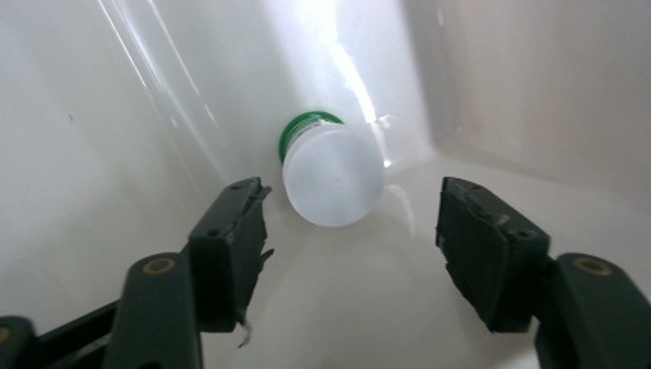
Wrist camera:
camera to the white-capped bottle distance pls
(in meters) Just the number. 0.128
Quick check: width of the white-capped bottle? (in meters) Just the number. 0.038
